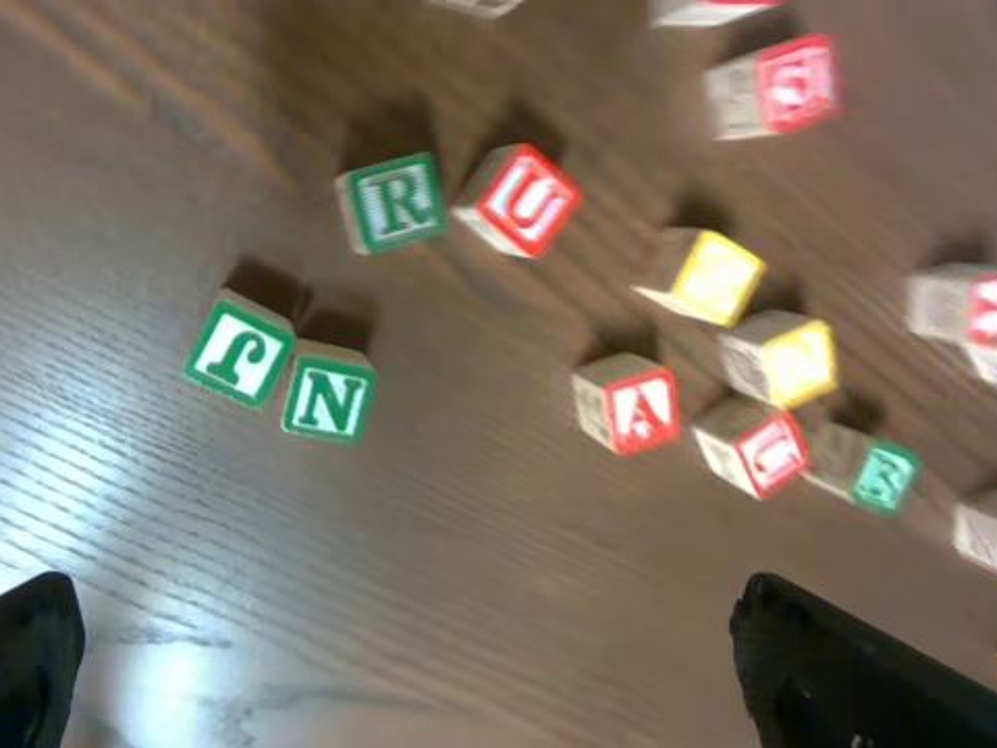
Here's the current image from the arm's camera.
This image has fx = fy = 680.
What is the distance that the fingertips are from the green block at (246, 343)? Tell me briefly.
Estimated at 6.0 in.
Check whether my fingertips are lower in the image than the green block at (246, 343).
Yes.
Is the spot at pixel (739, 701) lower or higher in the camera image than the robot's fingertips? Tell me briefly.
The spot at pixel (739, 701) is lower in the camera image.
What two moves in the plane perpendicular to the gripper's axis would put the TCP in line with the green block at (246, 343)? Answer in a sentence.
It's 2.1 in to the left and 0.8 in down in the gripper's frame.
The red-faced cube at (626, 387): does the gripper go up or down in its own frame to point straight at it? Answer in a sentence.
Go down.
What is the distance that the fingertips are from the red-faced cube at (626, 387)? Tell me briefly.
Estimated at 7.8 in.
